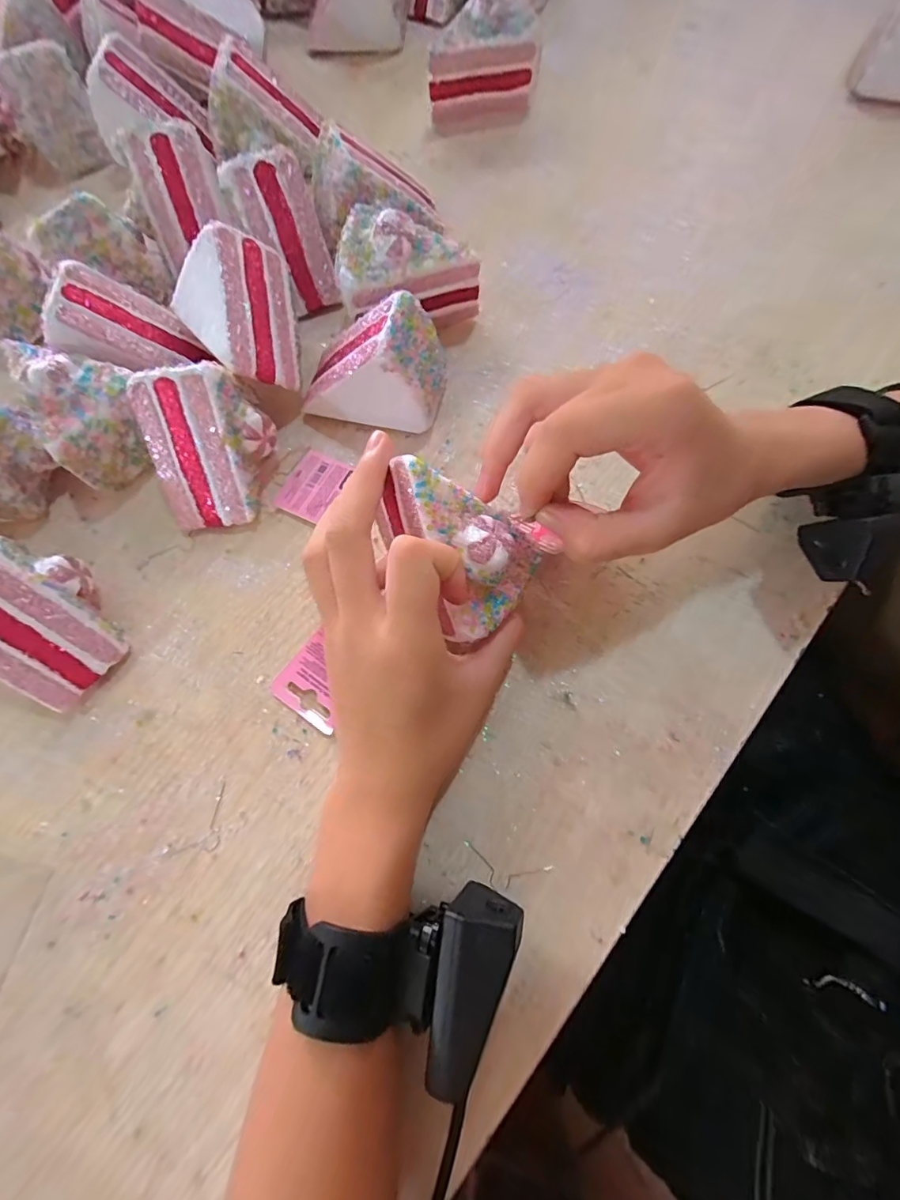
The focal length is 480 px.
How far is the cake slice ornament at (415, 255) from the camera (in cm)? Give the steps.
Edge pixels: (335, 263), (479, 263)
True size: about 9.5 cm
Size in pixels = 479 - 335 = 144 px
Distance = focal length * true size / size in pixels = 480 * 9.5 / 144 = 31.7 cm
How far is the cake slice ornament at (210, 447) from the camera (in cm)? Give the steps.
Edge pixels: (202, 363), (201, 530)
True size: about 9.7 cm
Size in pixels = sqrt((202 - 201)^2 + (530 - 363)^2) = 167 px
Distance = focal length * true size / size in pixels = 480 * 9.7 / 167 = 27.9 cm
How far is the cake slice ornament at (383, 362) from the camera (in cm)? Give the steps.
Edge pixels: (405, 290), (405, 434)
True size: about 8.7 cm
Size in pixels = 434 - 290 = 144 px
Distance = focal length * true size / size in pixels = 480 * 8.7 / 144 = 29.0 cm
